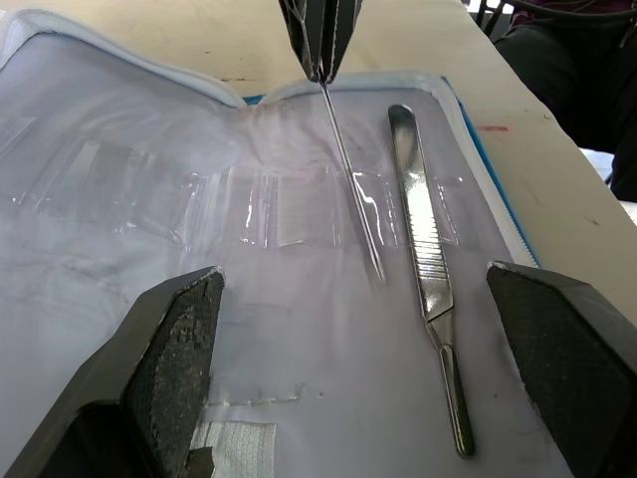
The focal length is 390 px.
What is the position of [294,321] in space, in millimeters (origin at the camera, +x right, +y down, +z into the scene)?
(-6, 21, 97)

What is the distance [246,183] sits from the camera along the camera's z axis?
0.12 m

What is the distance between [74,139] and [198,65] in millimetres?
79

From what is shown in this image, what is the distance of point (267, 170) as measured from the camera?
0.425 ft

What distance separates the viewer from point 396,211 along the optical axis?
4.68 inches

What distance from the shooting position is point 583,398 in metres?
0.07

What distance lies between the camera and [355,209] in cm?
11.9

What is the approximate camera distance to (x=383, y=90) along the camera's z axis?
0.16 metres

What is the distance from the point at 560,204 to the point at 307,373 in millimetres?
99

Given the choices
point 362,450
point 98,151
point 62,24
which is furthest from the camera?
point 62,24

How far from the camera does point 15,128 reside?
0.13 meters

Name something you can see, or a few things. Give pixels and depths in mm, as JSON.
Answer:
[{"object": "thin probe", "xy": [350, 179], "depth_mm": 126}, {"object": "flat handle", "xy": [425, 268], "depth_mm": 105}]

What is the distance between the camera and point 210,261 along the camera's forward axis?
0.11 metres

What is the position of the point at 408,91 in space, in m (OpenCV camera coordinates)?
(0.039, -0.063, 0.168)

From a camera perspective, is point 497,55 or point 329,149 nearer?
point 329,149

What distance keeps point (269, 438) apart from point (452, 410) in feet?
0.13

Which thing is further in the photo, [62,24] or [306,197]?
[62,24]

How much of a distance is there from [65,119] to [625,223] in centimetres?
18.9
